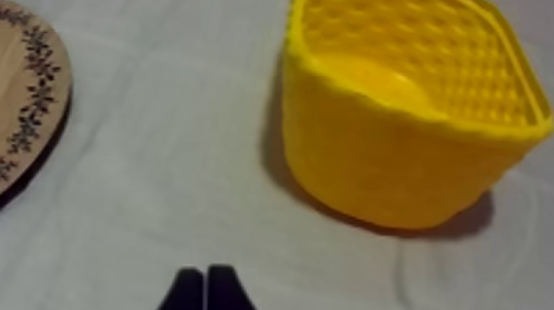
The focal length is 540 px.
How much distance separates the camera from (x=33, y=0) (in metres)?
0.45

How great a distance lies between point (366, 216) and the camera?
1.110ft

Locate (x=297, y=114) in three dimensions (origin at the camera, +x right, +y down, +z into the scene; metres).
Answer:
(0.012, -0.024, 0.312)

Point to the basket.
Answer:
(407, 93)

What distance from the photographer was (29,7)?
0.44 m

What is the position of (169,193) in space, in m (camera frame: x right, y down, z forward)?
(-0.067, 0.024, 0.333)

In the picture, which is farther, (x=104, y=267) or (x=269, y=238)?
(x=269, y=238)

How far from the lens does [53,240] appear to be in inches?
11.27

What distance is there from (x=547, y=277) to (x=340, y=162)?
0.19 meters

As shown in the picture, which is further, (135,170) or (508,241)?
(508,241)

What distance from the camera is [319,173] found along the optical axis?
1.072 feet

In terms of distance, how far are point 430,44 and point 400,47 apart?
0.088ft

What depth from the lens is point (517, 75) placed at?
366 millimetres

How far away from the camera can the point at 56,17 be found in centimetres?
43.9

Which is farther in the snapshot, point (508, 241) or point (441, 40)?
point (441, 40)

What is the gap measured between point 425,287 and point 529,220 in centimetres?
13.2

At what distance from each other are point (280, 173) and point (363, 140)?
0.09 metres

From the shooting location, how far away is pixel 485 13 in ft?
1.38
